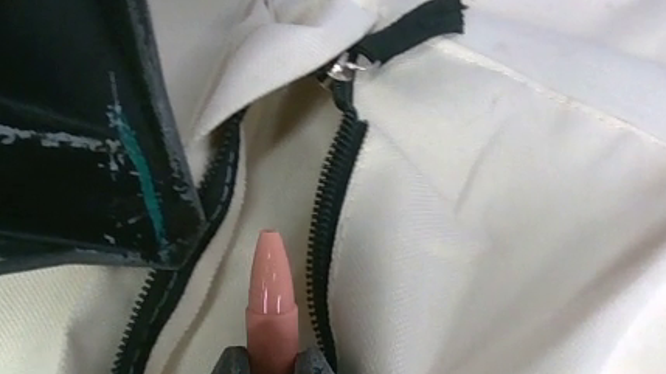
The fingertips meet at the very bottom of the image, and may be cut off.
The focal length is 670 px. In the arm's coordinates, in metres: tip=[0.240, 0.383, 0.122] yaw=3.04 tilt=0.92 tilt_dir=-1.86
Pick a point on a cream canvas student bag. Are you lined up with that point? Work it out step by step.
Cream canvas student bag: at (567, 244)
Where the gripper would land if lowered vertically: (248, 348)
Offset right in the image ≈ 0.089 m
Offset up in the image ≈ 0.028 m
Image right, in the arm's axes = (cos(yaw), sin(yaw)) = (cos(3.04), sin(3.04)) = (-0.995, 0.101)
Image up, in the arm's axes = (-sin(yaw), cos(yaw)) = (-0.101, -0.995)
Move = offset right · image right + offset up · image up = 0.089 · (-0.995, 0.101) + 0.028 · (-0.101, -0.995) = (-0.091, -0.019) m
New position = tip + move = (0.240, 0.383) + (-0.091, -0.019) = (0.149, 0.364) m
Distance to move = √((-0.091)² + (-0.019)²) = 0.093 m
Lined up (within 0.02 m)? 0.093 ≥ 0.02, so no
